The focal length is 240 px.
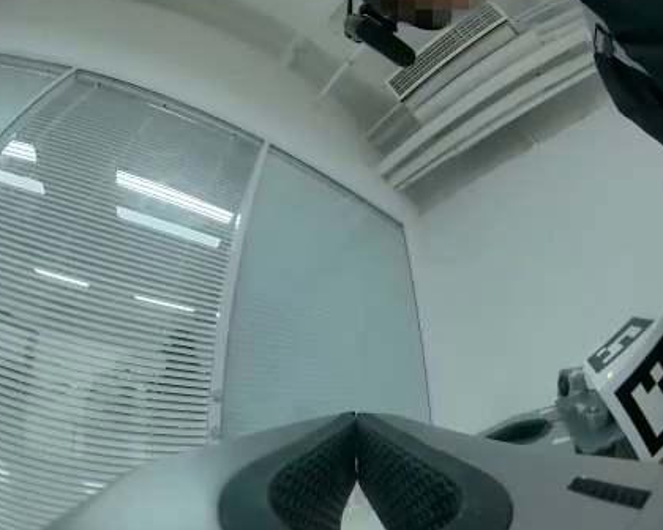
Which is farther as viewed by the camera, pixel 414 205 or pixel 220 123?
pixel 414 205

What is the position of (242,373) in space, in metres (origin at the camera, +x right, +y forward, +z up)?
(-0.296, 0.701, -0.341)

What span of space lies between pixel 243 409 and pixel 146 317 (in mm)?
409

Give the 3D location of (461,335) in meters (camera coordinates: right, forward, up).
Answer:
(0.783, 1.255, -0.409)

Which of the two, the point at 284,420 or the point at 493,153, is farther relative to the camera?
the point at 493,153

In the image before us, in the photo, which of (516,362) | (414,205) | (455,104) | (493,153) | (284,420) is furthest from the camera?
(414,205)

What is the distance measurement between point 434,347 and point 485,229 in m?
0.879

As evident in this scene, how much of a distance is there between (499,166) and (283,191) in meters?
1.592

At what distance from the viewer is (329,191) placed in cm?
145.1

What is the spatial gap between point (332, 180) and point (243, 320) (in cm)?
107.4

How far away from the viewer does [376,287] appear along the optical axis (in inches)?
51.24

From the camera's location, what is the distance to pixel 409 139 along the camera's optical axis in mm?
1754

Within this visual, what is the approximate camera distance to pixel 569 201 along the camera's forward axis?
1.035 metres

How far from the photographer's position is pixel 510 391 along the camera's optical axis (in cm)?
89.4

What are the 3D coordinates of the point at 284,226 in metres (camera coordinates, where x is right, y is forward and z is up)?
(-0.215, 1.110, 0.181)

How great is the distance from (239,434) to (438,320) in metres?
1.302

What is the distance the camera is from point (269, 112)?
145.8cm

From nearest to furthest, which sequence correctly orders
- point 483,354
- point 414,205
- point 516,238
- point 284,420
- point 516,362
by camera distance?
point 284,420, point 516,362, point 483,354, point 516,238, point 414,205

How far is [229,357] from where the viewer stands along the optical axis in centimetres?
70.5

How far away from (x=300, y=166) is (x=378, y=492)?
1.504 m

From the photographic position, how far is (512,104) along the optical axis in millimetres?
1234

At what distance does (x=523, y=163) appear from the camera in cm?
138.6

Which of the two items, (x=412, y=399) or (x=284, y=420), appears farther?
(x=412, y=399)
